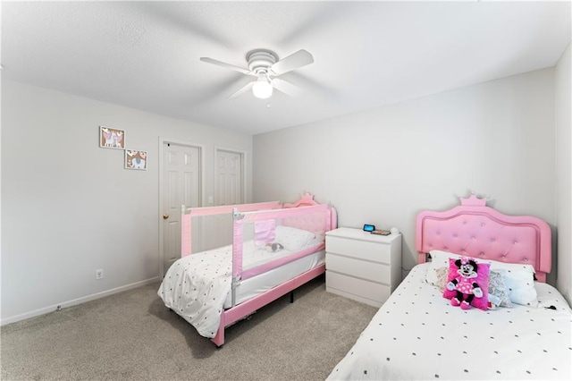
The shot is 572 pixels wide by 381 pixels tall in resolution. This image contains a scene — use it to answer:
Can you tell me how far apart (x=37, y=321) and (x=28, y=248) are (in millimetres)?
733

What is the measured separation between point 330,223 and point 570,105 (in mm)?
2451

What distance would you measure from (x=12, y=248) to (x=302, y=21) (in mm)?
3340

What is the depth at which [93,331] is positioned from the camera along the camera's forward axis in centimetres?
216

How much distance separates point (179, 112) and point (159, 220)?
154 cm

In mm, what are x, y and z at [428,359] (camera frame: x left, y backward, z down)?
(-671, -1099, 793)

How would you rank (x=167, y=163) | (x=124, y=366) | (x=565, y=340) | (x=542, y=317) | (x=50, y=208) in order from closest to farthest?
(x=565, y=340) → (x=542, y=317) → (x=124, y=366) → (x=50, y=208) → (x=167, y=163)

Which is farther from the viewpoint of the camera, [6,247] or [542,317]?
[6,247]

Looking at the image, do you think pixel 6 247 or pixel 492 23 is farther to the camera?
pixel 6 247

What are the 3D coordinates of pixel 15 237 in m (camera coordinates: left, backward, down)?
(2.68, -2.31, 0.46)

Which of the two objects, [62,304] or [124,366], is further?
[62,304]

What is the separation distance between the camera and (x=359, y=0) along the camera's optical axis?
1308 mm

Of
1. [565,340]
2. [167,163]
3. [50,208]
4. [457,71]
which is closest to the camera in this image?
[565,340]

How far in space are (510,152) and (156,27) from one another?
3139 millimetres

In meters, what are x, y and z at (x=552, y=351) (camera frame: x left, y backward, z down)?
(-1.31, -1.15, 0.79)

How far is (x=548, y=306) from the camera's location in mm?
1561

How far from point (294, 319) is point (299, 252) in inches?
28.5

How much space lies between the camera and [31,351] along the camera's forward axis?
188cm

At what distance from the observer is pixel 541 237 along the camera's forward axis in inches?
78.9

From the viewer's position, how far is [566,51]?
1.74 m

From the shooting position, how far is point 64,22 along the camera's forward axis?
1491 millimetres

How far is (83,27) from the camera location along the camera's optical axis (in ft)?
5.01

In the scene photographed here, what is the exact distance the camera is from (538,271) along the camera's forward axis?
2014 mm
